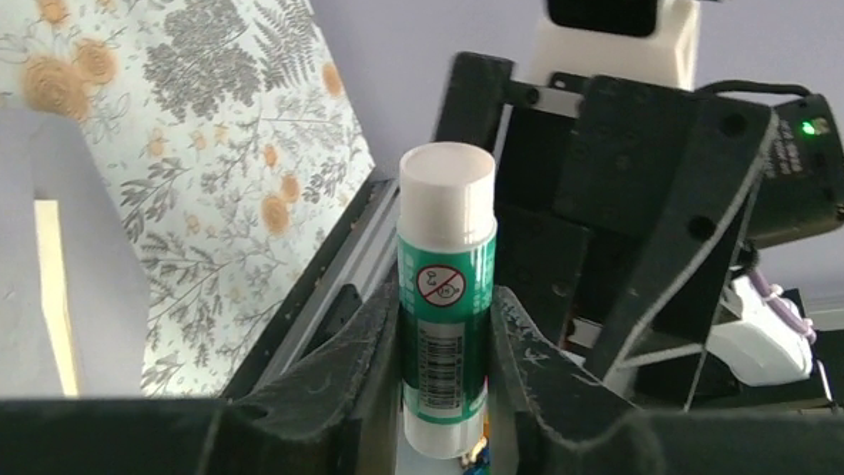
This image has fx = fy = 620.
Measured from the fingertips, the glue stick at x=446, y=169 is 4.7 cm away.
